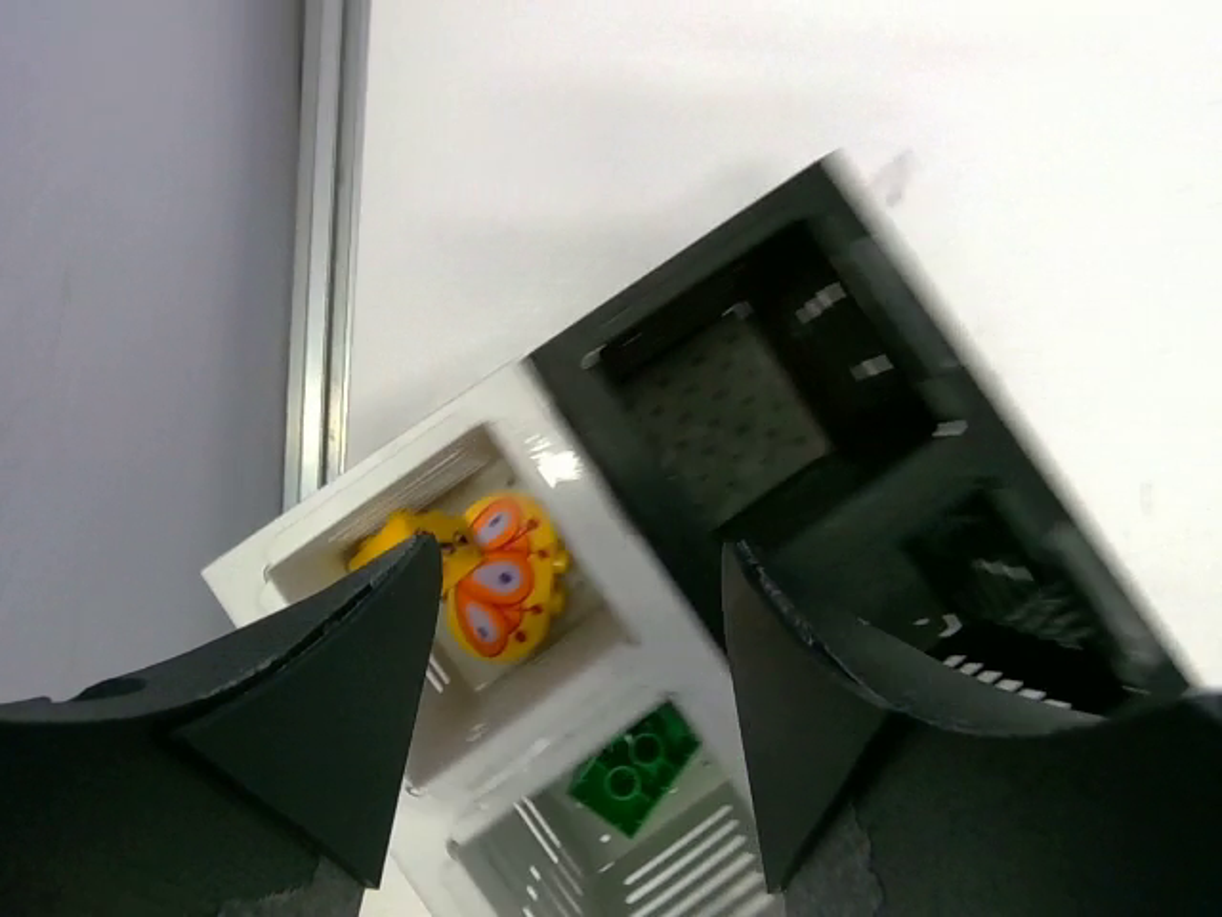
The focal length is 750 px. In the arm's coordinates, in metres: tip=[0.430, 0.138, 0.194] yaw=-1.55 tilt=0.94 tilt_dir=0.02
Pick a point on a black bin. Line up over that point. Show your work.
Black bin: at (726, 409)
Going straight down, the gripper lands at: (587, 538)
Error right in the image ≈ 0.055 m
Error up in the image ≈ 0.051 m
Image right, in the arm's axes = (cos(yaw), sin(yaw)) = (cos(-1.55), sin(-1.55)) = (0.021, -1.000)
Image up, in the arm's axes = (-sin(yaw), cos(yaw)) = (1.000, 0.021)
Move = error right * image right + error up * image up = 0.055 * (0.021, -1.000) + 0.051 * (1.000, 0.021) = (0.052, -0.054) m
New position = tip + move = (0.430, 0.138) + (0.052, -0.054) = (0.482, 0.084) m
Distance to move = sqrt(0.052^2 + (-0.054)^2) = 0.075 m
Already lined up (within 0.02 m)? 0.075 >= 0.02, so no
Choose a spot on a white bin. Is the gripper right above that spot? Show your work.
White bin: at (258, 562)
Going straight down, the gripper lands at: (587, 538)
Error right in the image ≈ -0.091 m
Error up in the image ≈ -0.008 m
Image right, in the arm's axes = (cos(yaw), sin(yaw)) = (cos(-1.55), sin(-1.55)) = (0.021, -1.000)
Image up, in the arm's axes = (-sin(yaw), cos(yaw)) = (1.000, 0.021)
Move = error right * image right + error up * image up = -0.091 * (0.021, -1.000) + (-0.008) * (1.000, 0.021) = (-0.010, 0.091) m
New position = tip + move = (0.430, 0.138) + (-0.010, 0.091) = (0.420, 0.229) m
Distance to move = sqrt((-0.010)^2 + 0.091^2) = 0.092 m
Lined up (within 0.02 m)? 0.092 >= 0.02, so no
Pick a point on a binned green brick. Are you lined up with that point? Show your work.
Binned green brick: at (640, 774)
Going straight down, the gripper lands at: (587, 538)
Error right in the image ≈ 0.020 m
Error up in the image ≈ -0.094 m
Image right, in the arm's axes = (cos(yaw), sin(yaw)) = (cos(-1.55), sin(-1.55)) = (0.021, -1.000)
Image up, in the arm's axes = (-sin(yaw), cos(yaw)) = (1.000, 0.021)
Move = error right * image right + error up * image up = 0.020 * (0.021, -1.000) + (-0.094) * (1.000, 0.021) = (-0.094, -0.022) m
New position = tip + move = (0.430, 0.138) + (-0.094, -0.022) = (0.336, 0.116) m
Distance to move = sqrt((-0.094)^2 + (-0.022)^2) = 0.097 m
Lined up (within 0.02 m)? 0.097 >= 0.02, so no
